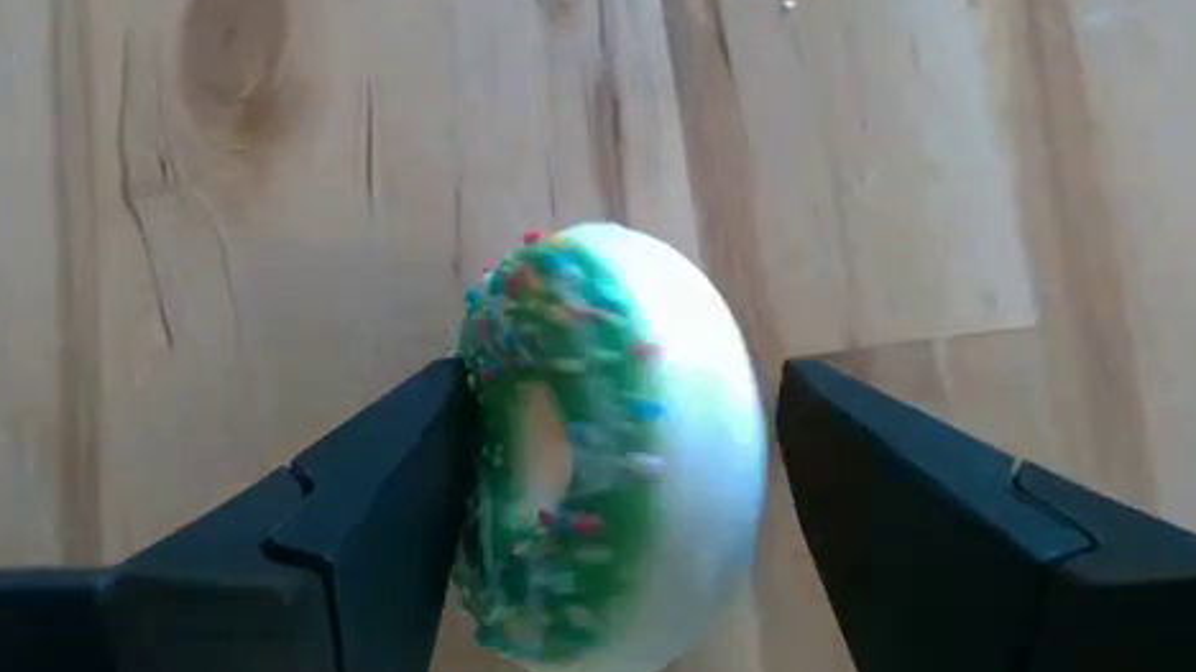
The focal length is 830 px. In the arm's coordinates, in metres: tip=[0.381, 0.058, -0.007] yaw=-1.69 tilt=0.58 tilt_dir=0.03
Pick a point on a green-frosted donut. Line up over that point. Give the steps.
Green-frosted donut: at (609, 448)
Spot straight below the gripper: (639, 393)
Error right in the image ≈ -0.003 m
Error up in the image ≈ -0.006 m
Image right, in the arm's axes = (cos(yaw), sin(yaw)) = (cos(-1.69), sin(-1.69)) = (-0.119, -0.993)
Image up, in the arm's axes = (-sin(yaw), cos(yaw)) = (0.993, -0.119)
Move = error right * image right + error up * image up = -0.003 * (-0.119, -0.993) + (-0.006) * (0.993, -0.119) = (-0.006, 0.004) m
New position = tip + move = (0.381, 0.058) + (-0.006, 0.004) = (0.375, 0.062) m
Distance to move = sqrt((-0.006)^2 + 0.004^2) = 0.007 m
Lined up before the move (within 0.02 m)? 0.007 < 0.02, so yes
